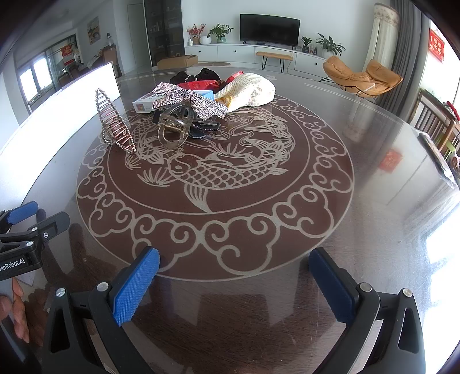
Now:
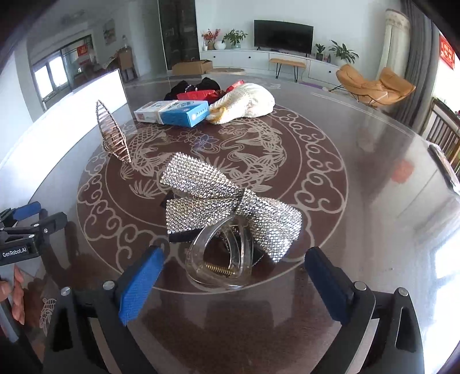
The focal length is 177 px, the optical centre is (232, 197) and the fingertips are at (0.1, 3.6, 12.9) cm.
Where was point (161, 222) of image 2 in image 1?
[182, 209]
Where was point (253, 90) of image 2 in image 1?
[256, 79]
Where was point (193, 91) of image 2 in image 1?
[194, 81]
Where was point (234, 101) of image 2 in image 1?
[239, 91]
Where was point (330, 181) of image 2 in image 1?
[337, 164]
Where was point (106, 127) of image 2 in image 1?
[107, 116]
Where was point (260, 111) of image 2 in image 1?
[262, 100]
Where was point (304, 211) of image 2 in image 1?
[320, 191]
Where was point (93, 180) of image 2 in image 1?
[94, 173]
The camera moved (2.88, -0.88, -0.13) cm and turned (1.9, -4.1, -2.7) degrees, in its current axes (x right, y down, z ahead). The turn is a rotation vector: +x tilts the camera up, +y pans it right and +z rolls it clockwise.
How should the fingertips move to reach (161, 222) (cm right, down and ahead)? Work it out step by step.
Same point in image 1: (182, 209)
Lens distortion: too large to triangulate
Estimated depth: about 14.1 cm
Right of the camera: about -6.1 cm
Down from the camera: about 2.1 cm
Offset = (right, down, depth) - fingertips = (-6.1, 2.1, 14.1) - (0.1, 3.6, 12.9) = (-6.2, -1.5, 1.2) cm
Between the fingers? no
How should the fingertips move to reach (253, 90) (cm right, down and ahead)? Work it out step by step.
Same point in image 1: (256, 79)
Lens distortion: too large to triangulate
Estimated depth: about 21.7 cm
Right of the camera: about 2.9 cm
Down from the camera: about -15.2 cm
Offset = (right, down, depth) - fingertips = (2.9, -15.2, 21.7) - (0.1, 3.6, 12.9) = (2.8, -18.8, 8.8) cm
Between the fingers? no
